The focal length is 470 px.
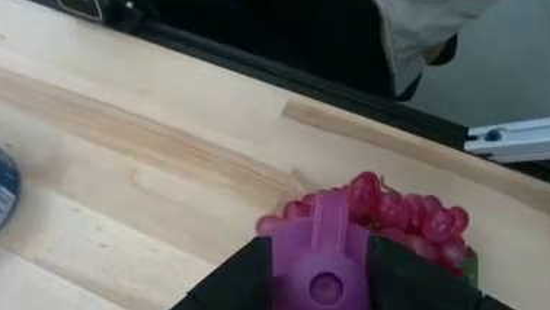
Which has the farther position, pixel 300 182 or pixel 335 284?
pixel 300 182

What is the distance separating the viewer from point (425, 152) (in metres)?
0.33

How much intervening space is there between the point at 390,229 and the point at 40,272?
217 millimetres

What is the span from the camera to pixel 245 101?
1.154 feet

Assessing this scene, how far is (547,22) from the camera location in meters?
1.35

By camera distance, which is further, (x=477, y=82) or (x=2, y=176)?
(x=477, y=82)

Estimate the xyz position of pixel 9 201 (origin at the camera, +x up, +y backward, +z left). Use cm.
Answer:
(-3.1, -30.8, 17.4)

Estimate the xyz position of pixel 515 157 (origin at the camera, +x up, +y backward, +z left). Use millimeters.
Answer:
(-2, -314, -162)

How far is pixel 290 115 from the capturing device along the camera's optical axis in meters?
0.34

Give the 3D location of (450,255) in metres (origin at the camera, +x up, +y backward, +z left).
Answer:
(-0.054, -0.249, -0.094)

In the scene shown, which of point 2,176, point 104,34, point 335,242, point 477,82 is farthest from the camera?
point 477,82

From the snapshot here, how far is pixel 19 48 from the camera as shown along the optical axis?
38.4 centimetres

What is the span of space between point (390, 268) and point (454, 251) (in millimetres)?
181

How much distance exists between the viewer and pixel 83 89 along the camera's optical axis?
362mm

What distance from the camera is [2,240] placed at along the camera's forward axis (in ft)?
1.00

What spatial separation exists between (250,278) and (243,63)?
0.30m

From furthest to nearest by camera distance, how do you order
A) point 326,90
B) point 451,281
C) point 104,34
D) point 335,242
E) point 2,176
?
point 104,34 → point 326,90 → point 2,176 → point 335,242 → point 451,281

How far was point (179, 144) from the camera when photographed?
0.34 meters

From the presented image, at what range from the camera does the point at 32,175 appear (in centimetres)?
32.8

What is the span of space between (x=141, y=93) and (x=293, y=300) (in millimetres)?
292

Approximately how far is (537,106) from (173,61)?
44.54 inches

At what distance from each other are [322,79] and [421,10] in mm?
371

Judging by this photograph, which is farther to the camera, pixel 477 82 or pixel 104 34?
pixel 477 82
